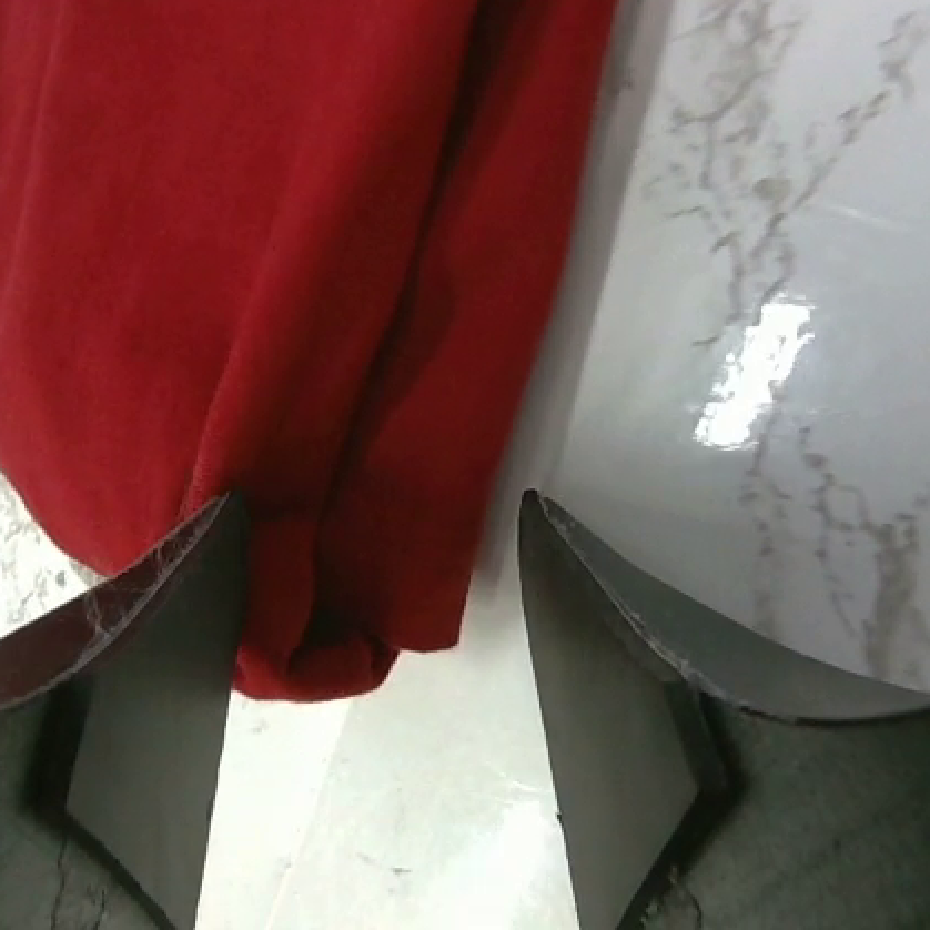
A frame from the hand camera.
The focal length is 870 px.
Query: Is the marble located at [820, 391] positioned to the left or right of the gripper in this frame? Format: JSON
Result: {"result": "right"}
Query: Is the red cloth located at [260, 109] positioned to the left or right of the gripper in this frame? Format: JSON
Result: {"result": "left"}
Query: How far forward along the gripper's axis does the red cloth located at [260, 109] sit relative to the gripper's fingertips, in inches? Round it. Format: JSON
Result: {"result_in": 3}
